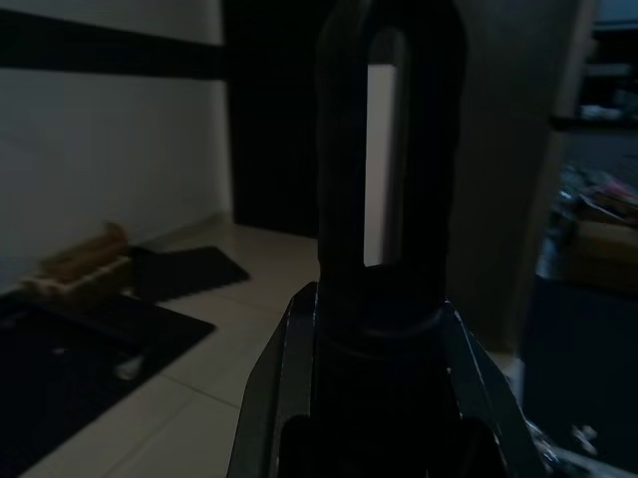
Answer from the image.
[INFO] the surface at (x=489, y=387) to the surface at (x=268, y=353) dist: 1.5 inches
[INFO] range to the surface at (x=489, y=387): 2.6 inches
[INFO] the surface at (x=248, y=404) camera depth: 2.7 inches
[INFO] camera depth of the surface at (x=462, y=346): 2.8 inches
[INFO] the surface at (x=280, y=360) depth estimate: 2.9 inches
